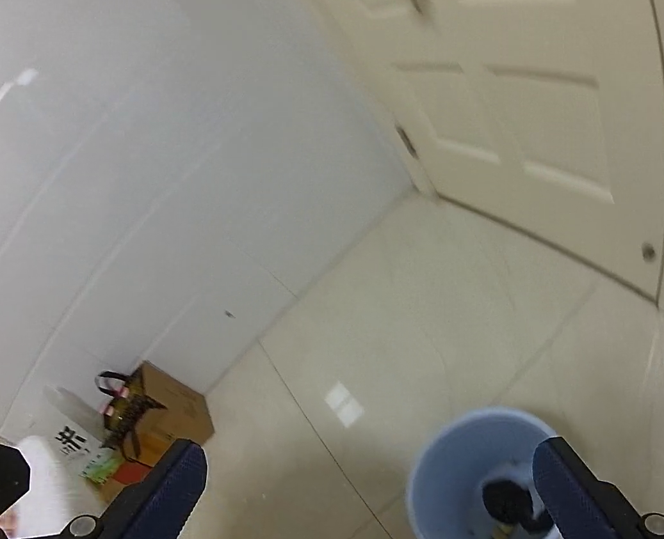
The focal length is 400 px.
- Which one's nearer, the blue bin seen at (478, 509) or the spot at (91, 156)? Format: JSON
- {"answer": "blue bin seen at (478, 509)"}
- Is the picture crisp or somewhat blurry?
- Somewhat blurry
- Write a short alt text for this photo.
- A tilted view of a tiled room with a pale door, a blue bucket and some items piled against the wall.
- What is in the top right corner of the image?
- A cream paneled door
